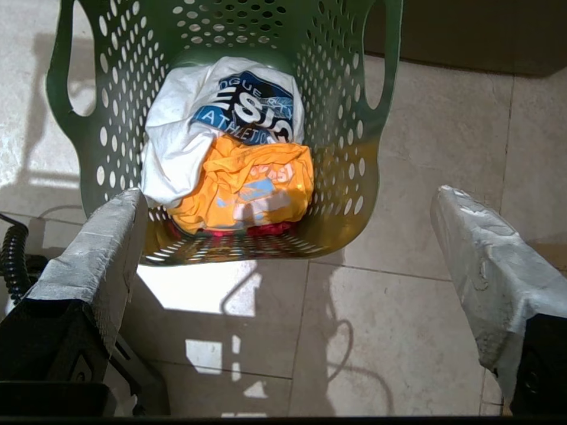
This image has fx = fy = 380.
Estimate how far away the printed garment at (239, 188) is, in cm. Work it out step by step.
Real size ≈ 12.0 cm
Opposite edges: (237, 141), (242, 228)
Apparent size = sqrt((242 - 237)^2 + (228 - 141)^2) = 87 px
Distance from the camera = focal length * real size / apparent size = 380 * 12.0 / 87 = 52.4 cm
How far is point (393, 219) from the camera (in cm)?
66.7
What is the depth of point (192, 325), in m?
0.64
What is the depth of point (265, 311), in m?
0.65
